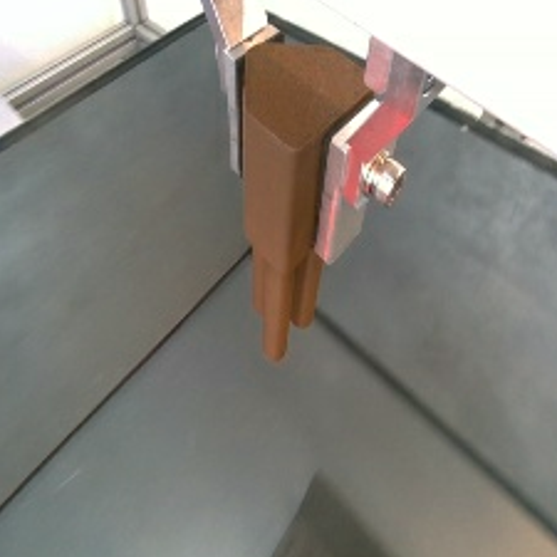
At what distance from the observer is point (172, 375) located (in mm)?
430

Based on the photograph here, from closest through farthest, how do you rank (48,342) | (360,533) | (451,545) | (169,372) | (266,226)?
(266,226) → (360,533) → (451,545) → (48,342) → (169,372)

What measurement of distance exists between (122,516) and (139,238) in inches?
8.36

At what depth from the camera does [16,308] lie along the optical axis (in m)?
0.364

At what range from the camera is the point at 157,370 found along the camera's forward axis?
1.419ft

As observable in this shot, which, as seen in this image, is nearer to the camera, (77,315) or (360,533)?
(360,533)

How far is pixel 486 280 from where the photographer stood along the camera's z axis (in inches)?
14.73

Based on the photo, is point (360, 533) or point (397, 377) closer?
point (360, 533)

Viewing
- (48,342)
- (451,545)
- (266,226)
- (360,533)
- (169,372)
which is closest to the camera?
(266,226)

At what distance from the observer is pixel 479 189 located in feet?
1.244

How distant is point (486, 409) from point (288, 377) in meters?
0.195

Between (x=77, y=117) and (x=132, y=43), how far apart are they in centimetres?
55.7

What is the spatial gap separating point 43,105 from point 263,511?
2.385 feet

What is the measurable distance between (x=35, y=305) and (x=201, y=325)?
173 millimetres

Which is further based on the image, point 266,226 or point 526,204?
point 526,204

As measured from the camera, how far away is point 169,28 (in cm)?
83.6

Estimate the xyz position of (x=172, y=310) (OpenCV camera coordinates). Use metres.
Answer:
(-0.124, 0.028, 0.449)

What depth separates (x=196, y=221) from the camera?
46.4 centimetres

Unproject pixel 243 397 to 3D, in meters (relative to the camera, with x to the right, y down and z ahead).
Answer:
(-0.037, 0.095, 0.416)

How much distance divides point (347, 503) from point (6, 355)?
1.117ft

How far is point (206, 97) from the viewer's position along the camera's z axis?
0.472 metres

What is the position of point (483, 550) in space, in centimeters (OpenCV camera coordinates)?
(18.0, 17.9, 34.4)

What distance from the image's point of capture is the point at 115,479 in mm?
376
